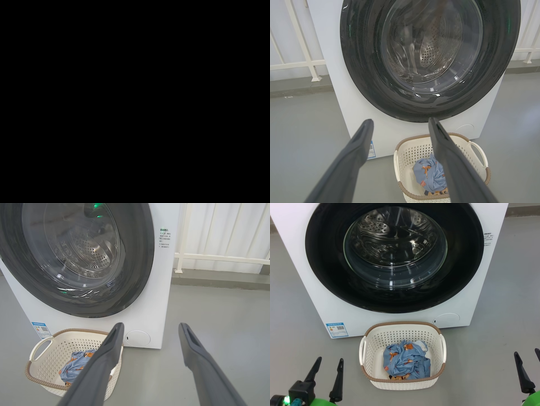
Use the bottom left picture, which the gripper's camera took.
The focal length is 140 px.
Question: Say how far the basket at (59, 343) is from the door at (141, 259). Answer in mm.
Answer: roughly 465 mm

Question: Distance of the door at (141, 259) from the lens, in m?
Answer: Somewhere near 0.359 m.

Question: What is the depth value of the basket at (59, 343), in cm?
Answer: 56.9 cm from the camera.

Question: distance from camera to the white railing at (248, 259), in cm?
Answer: The camera is 109.5 cm from the white railing at (248, 259).

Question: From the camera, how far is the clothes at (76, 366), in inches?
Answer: Approximately 18.5 in.

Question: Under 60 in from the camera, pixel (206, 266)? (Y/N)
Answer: Y

